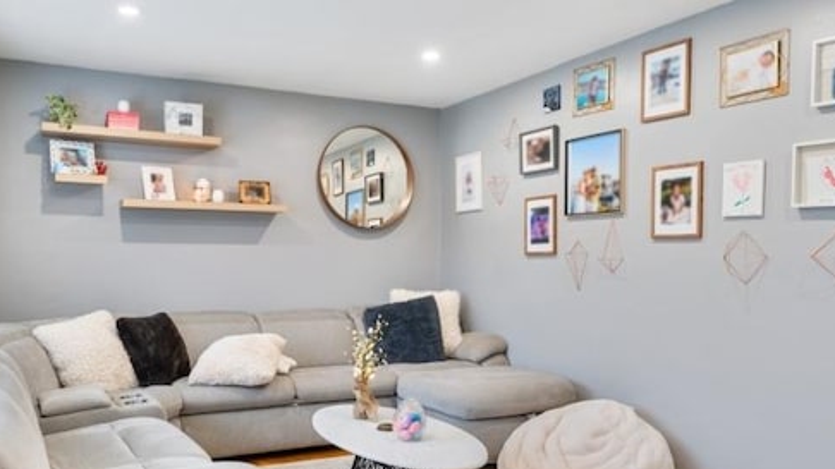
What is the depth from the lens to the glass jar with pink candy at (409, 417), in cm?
290.4
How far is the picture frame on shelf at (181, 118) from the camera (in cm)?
461.7
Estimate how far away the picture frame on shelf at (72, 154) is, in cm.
436.3
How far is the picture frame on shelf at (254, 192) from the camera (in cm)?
494.1
